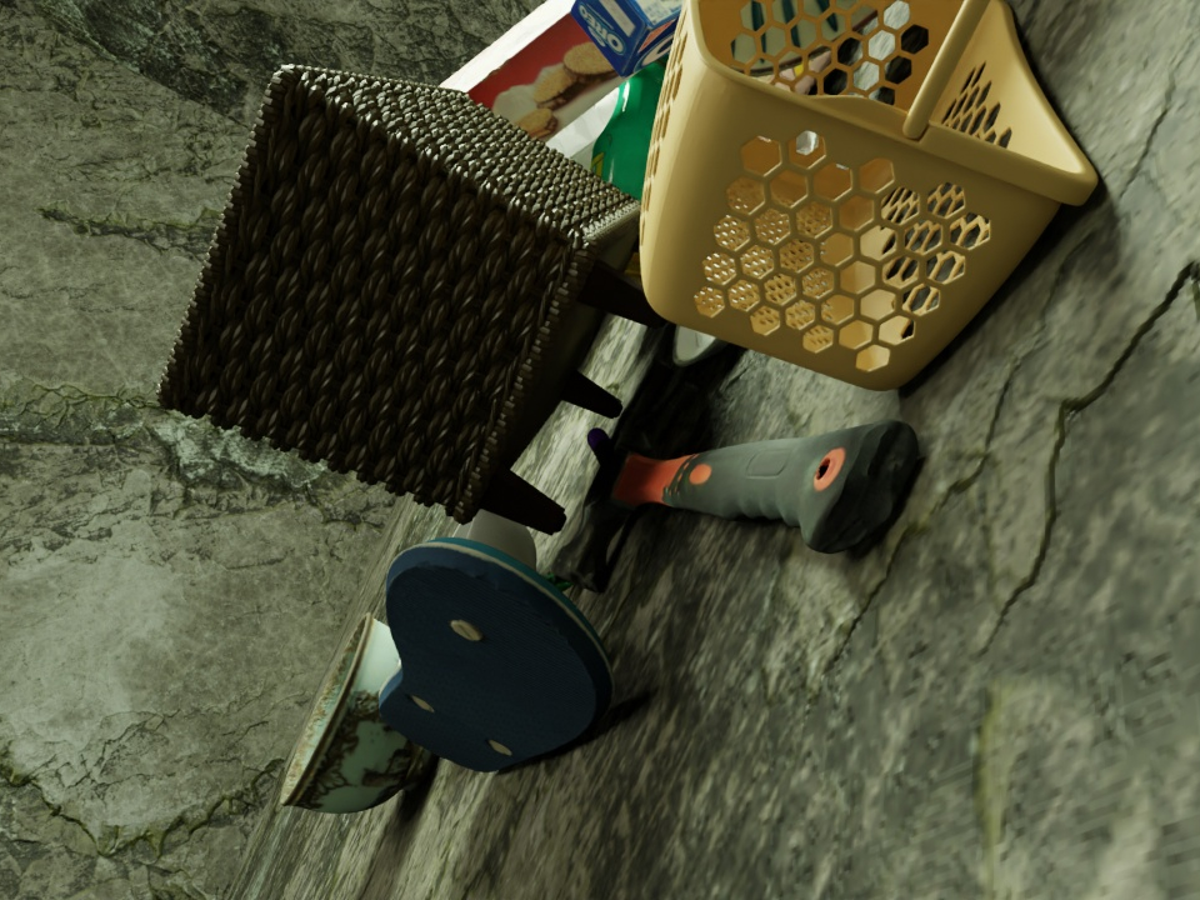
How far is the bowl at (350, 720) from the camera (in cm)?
90.9
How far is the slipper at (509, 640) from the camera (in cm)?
58.7
